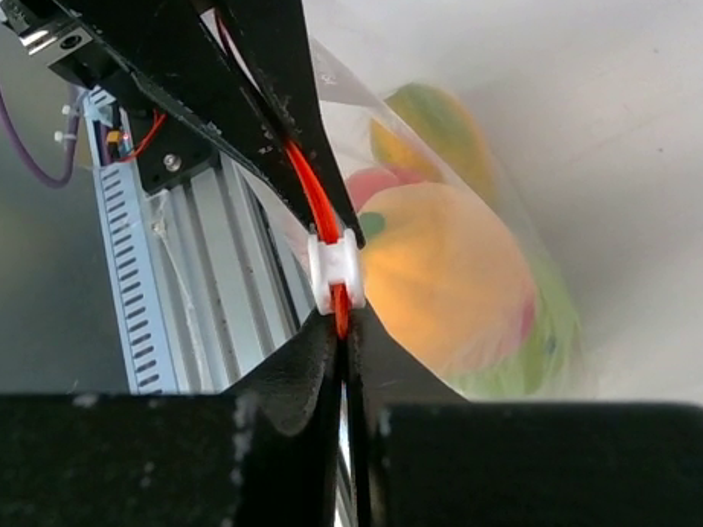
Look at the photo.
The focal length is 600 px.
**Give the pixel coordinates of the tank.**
The camera can't see the tank from here.

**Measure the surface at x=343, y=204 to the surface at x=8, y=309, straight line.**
About 44.2 cm apart.

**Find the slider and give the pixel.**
x=339, y=270

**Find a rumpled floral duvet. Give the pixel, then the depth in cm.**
I don't see the rumpled floral duvet anywhere in the frame.

